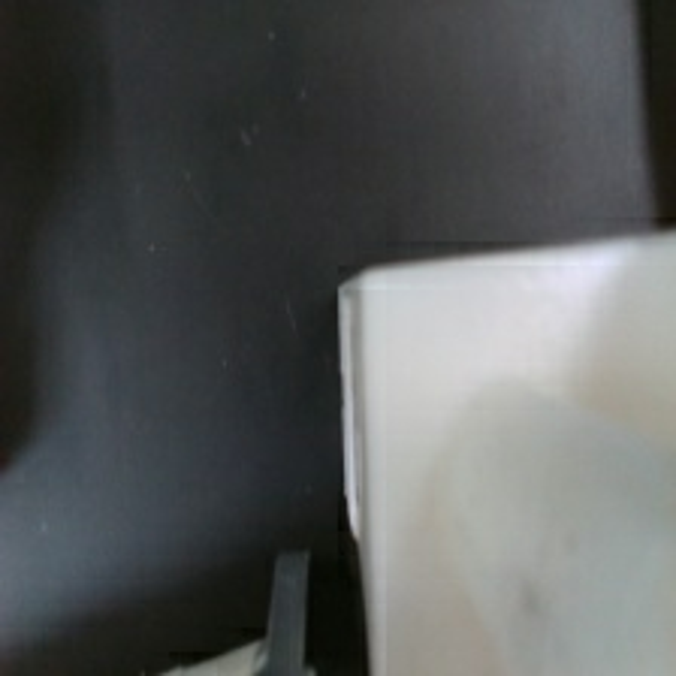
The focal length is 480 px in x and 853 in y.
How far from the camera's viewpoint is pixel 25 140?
0.12 metres

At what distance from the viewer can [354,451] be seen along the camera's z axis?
0.12m

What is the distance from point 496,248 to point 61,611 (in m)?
0.12

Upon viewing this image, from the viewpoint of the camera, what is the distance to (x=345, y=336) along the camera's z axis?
12.2cm

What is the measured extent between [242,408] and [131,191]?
4.1cm

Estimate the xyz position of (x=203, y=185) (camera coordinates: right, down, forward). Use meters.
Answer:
(-0.035, -0.021, 0.120)

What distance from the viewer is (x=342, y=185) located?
12.1 cm

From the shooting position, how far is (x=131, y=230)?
0.392ft

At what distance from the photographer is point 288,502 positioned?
0.12 meters

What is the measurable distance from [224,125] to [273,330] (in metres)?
0.03

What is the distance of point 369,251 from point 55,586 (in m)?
0.09

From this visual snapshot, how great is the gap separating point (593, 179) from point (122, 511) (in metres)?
0.13

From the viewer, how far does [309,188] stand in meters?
0.12

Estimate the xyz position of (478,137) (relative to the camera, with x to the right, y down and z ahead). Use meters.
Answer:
(0.035, -0.028, 0.122)

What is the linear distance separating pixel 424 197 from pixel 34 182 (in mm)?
97

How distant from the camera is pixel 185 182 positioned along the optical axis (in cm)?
12.0

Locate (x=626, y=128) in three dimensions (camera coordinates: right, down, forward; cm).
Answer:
(7.3, -3.0, 12.4)

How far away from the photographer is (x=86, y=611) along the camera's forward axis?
0.12m
